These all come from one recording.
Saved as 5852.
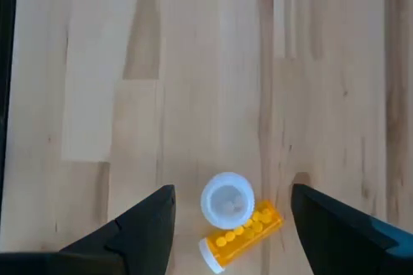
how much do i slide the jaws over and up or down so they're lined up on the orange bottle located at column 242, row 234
right 1.2 cm, down 7.3 cm

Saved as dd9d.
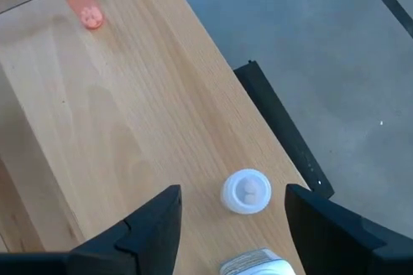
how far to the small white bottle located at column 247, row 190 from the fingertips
approximately 8.3 cm

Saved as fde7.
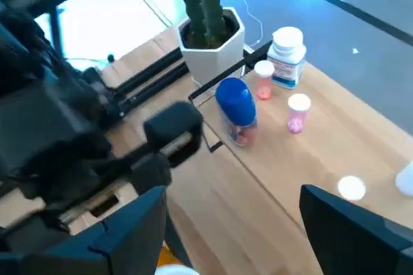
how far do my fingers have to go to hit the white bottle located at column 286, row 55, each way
right 9.2 cm, up 4.6 cm, forward 30.2 cm

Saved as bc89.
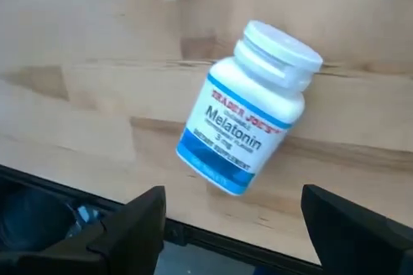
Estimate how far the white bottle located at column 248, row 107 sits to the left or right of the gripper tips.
right 0.7 cm

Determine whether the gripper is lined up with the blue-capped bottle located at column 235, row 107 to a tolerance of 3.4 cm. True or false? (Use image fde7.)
true

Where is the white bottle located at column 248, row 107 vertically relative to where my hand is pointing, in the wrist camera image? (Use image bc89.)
up 3.0 cm

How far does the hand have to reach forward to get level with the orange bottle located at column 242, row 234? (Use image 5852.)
approximately 7.0 cm

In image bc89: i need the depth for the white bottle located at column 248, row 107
approximately 12.6 cm

